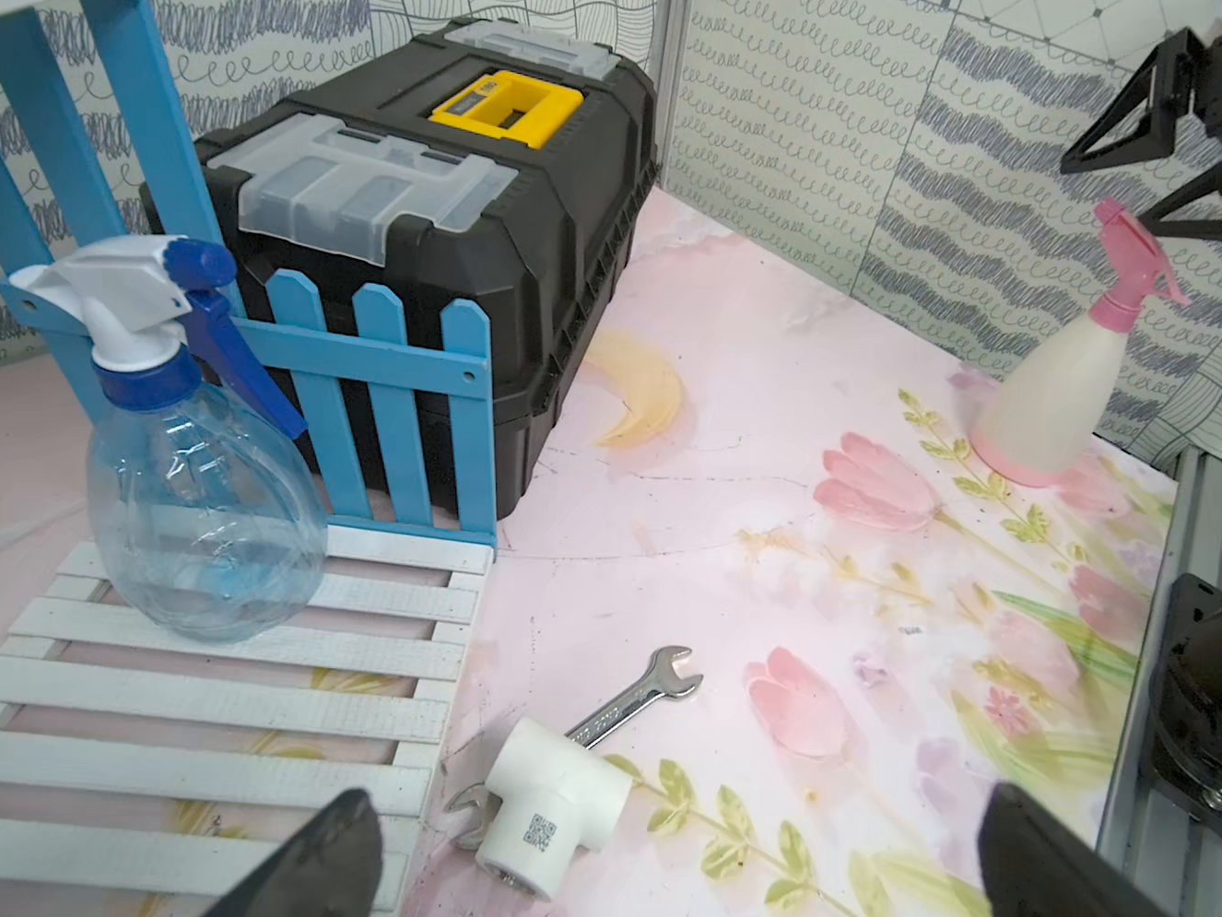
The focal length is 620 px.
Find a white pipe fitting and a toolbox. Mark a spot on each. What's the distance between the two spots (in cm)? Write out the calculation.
White pipe fitting: at (558, 789), depth ≈ 27.8 cm
Toolbox: at (448, 174), depth ≈ 33.4 cm
Difference across the image ≈ 29.1 cm
Depth difference = 33.4 − 27.8 = 5.6 cm
Distance = √(difference across the image² + depth difference²) = √(29.1² + 5.6²) = 29.6 cm
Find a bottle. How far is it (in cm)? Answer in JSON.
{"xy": [208, 523], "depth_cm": 26.8}
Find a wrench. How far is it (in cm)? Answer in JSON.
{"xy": [663, 685], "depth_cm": 35.5}
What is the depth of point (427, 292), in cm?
29.6
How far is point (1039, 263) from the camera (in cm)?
65.5
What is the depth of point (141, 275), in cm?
20.3
